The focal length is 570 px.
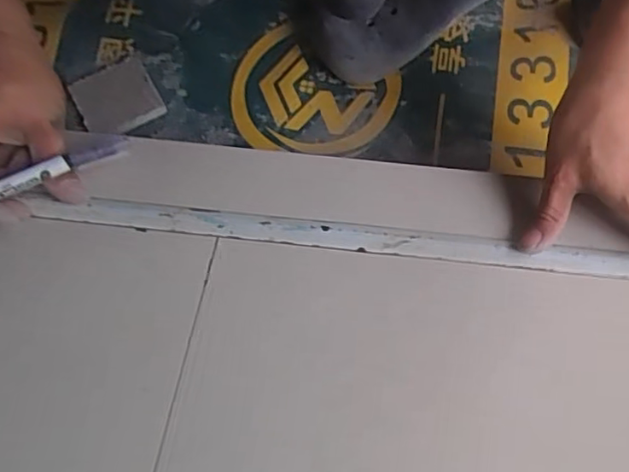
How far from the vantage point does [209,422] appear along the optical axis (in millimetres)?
408

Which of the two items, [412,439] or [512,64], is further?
[512,64]

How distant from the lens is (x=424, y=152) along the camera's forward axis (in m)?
0.516

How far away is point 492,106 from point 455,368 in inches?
9.81

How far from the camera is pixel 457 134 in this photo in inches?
20.30

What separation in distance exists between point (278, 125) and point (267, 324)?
0.209m

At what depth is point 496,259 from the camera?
39.9 centimetres

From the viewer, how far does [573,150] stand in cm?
36.4

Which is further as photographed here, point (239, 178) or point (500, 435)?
point (239, 178)

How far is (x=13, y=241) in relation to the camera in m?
0.489

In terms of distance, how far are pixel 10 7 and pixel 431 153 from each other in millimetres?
326

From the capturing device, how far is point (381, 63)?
21.27 inches

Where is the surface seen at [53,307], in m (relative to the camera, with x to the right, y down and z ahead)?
(-0.178, 0.055, 0.450)

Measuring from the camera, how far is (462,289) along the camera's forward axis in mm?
427

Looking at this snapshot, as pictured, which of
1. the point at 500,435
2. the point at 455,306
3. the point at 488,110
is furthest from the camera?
the point at 488,110

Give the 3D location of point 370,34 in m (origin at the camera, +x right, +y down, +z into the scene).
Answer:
(0.056, -0.176, 0.537)

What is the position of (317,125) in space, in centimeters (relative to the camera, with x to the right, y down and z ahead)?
(0.8, -9.9, 55.7)

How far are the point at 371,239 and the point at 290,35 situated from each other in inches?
10.96

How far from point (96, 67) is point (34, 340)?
31.2 cm

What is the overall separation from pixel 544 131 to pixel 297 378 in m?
0.308

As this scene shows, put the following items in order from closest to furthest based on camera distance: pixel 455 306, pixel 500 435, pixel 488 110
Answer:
pixel 500 435 → pixel 455 306 → pixel 488 110

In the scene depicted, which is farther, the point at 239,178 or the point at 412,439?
the point at 239,178

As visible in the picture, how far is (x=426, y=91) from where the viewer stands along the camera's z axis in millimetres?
547
